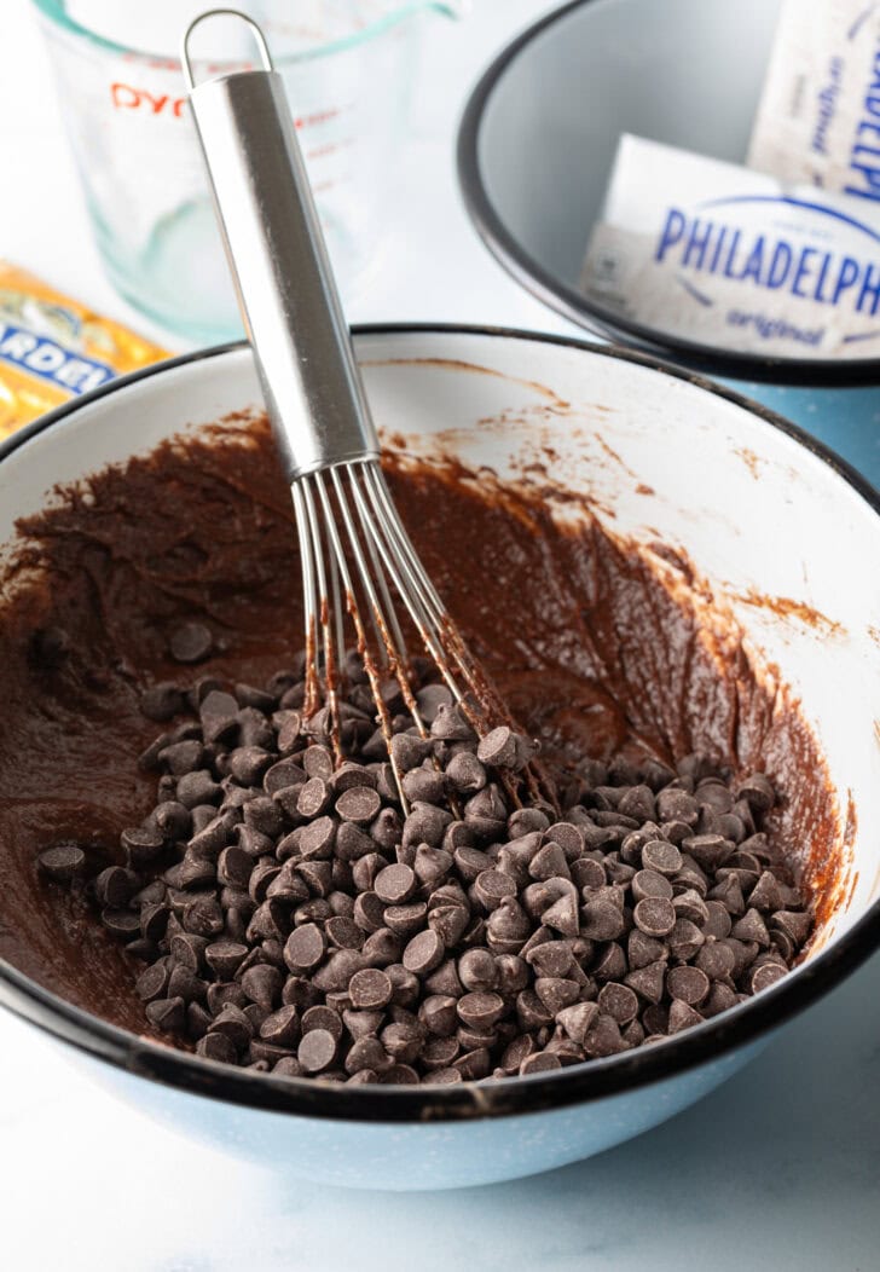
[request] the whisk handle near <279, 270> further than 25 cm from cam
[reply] Yes.
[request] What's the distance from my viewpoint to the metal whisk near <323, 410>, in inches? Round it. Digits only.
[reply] 21
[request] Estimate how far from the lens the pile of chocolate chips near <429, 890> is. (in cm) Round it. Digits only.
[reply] 49
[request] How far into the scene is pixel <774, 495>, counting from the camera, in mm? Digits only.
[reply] 535
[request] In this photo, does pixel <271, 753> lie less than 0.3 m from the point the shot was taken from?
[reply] No.
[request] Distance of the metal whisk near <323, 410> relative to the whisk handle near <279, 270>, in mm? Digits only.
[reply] 36
